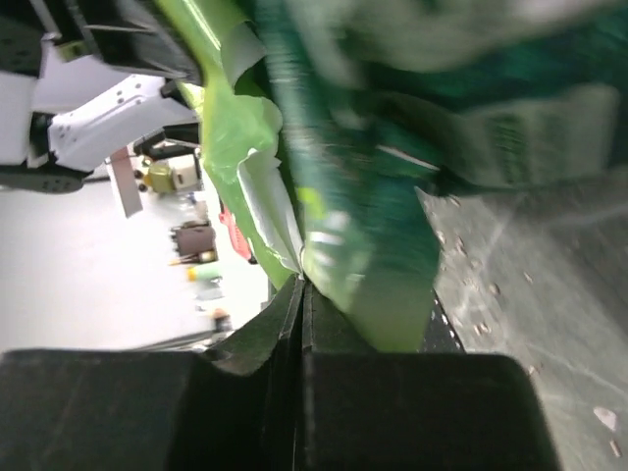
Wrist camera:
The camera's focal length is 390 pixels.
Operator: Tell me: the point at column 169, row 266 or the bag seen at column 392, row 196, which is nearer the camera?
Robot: The bag seen at column 392, row 196
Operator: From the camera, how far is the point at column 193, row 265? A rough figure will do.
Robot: Around 305 centimetres
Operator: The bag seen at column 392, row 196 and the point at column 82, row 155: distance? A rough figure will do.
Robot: Around 51 centimetres
